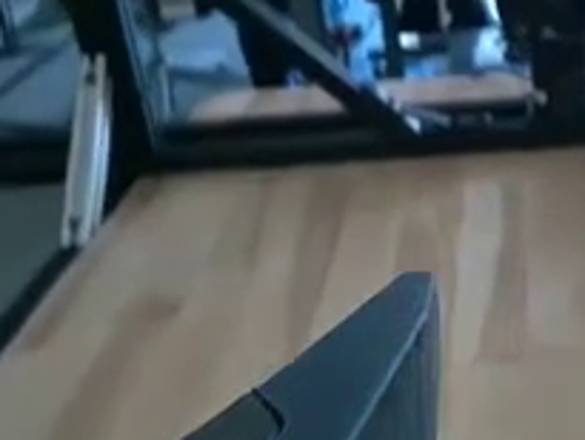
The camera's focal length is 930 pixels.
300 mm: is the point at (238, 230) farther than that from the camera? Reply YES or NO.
YES.
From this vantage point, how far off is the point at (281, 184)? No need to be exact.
Approximately 761 mm.
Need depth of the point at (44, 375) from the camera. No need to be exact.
Approximately 581 mm.
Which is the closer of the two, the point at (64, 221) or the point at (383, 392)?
The point at (383, 392).
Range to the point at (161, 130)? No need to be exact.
Approximately 827 mm.
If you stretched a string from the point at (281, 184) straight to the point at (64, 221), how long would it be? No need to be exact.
Approximately 159 mm.
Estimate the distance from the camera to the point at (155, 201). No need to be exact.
Approximately 774 mm.
